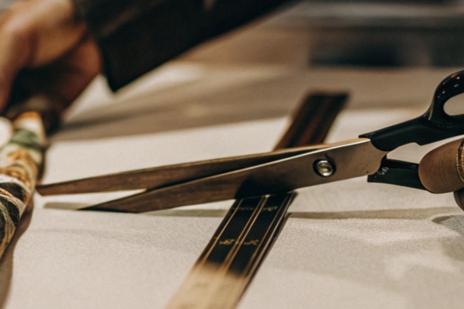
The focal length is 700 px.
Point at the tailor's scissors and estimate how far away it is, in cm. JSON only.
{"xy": [318, 157], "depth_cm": 29.7}
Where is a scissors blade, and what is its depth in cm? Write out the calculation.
Location: (259, 177)
Endpoints: (87, 207), (384, 154)
Apparent span = √((384 − 87)² + (207 − 154)²) = 302 px
Real span ≈ 13.3 cm
Depth = focal length × real span ÷ apparent span = 700 × 13.3 ÷ 302 = 30.8 cm
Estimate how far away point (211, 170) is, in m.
0.314
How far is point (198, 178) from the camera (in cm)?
31.5
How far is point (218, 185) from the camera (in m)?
0.313
